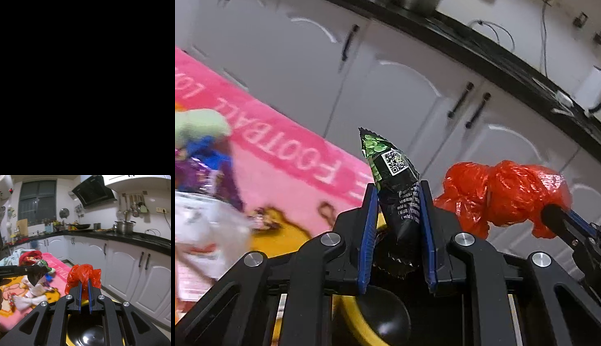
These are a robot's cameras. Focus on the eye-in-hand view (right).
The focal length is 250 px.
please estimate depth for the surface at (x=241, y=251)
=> 6.5 inches
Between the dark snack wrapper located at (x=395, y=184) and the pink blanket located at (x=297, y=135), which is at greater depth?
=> The pink blanket
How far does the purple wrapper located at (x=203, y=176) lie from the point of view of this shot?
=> 8.1 inches
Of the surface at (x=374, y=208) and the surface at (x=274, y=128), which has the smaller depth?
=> The surface at (x=374, y=208)
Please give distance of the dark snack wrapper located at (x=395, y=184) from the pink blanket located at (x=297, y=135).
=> 11.8 inches
